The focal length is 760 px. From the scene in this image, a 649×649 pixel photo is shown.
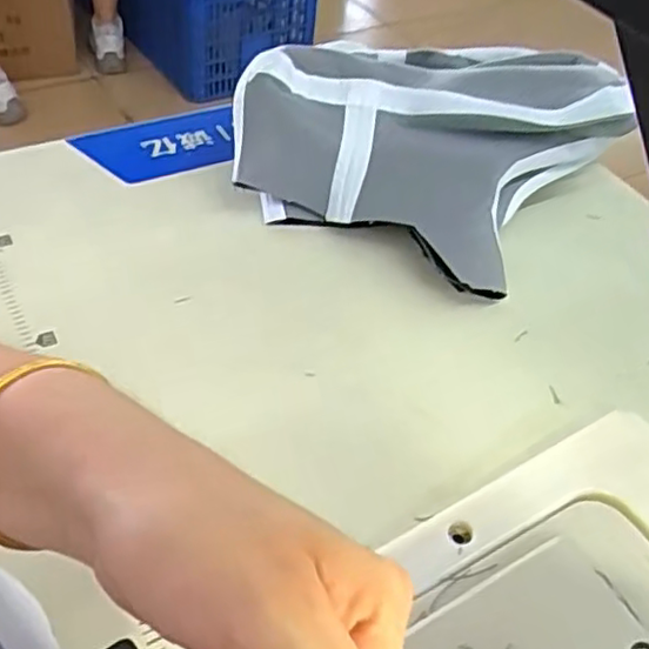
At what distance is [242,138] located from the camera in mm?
546

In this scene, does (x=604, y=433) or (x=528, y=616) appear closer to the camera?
(x=528, y=616)

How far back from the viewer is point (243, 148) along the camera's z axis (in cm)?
54.4

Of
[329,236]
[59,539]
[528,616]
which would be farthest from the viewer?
[329,236]

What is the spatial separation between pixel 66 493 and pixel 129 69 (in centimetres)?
220.4

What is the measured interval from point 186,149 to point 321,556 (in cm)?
49.3

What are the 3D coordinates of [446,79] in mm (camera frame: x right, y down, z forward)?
(92, -185, 582)

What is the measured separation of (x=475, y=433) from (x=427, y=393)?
4.0 centimetres

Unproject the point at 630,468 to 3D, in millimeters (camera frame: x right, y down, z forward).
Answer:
(160, 75, 397)

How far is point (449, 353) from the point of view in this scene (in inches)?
19.20

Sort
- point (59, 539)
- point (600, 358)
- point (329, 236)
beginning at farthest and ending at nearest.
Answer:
point (329, 236) → point (600, 358) → point (59, 539)

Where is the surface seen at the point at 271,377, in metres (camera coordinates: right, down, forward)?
(-0.032, 0.032, 0.460)

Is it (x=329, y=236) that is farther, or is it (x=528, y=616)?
(x=329, y=236)

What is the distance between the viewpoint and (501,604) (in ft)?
1.13

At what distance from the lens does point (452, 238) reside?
1.748 feet

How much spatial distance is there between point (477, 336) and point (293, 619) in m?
0.35

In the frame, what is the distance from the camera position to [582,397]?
1.521 ft

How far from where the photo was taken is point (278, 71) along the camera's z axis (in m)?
0.55

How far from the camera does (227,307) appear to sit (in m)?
0.50

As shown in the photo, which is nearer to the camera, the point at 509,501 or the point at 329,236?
the point at 509,501

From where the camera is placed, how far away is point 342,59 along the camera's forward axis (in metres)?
0.57

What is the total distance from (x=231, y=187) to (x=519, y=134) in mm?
212

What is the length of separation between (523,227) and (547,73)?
0.366 ft
